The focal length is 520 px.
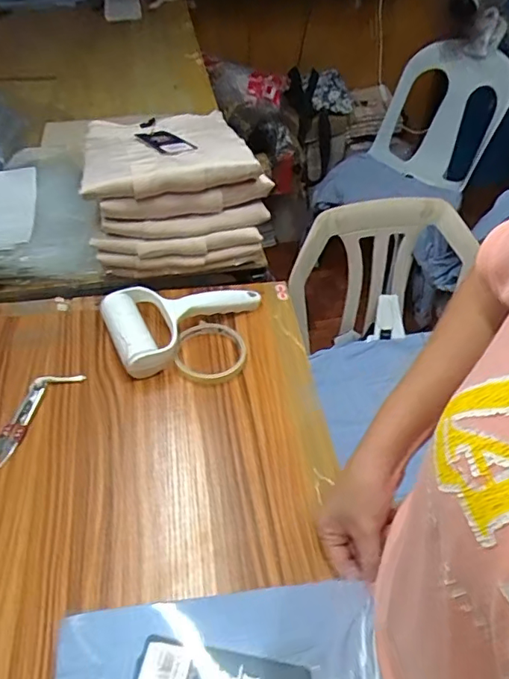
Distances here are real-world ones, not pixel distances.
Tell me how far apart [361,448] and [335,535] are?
77 mm

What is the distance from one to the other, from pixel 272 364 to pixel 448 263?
890mm

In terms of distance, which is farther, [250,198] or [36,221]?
[36,221]

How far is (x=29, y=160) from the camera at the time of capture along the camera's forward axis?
0.789 meters

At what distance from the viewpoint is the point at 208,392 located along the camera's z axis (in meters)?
0.578

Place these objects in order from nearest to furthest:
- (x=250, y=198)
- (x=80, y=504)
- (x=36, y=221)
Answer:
1. (x=80, y=504)
2. (x=250, y=198)
3. (x=36, y=221)

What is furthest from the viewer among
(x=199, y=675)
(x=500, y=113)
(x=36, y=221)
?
(x=500, y=113)

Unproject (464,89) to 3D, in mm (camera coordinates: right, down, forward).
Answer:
(717, -852, 1765)

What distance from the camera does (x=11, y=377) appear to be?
58.1cm

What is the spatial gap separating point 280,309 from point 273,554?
1.054 feet

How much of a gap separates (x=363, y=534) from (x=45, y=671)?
10.49 inches

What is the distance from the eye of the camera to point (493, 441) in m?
0.203

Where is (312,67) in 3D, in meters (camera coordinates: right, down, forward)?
(0.228, -1.070, 2.034)

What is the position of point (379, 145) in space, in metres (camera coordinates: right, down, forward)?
(0.492, -0.762, 2.034)

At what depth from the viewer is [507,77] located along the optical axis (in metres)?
1.680

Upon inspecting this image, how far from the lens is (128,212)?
23.96 inches

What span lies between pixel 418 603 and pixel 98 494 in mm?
314

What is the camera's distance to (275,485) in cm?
50.4

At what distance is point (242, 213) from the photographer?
659 mm

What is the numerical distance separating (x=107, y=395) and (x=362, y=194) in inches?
63.22

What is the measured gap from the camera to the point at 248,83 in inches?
71.48

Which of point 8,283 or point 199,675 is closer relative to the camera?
point 199,675

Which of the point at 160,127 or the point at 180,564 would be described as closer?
the point at 180,564
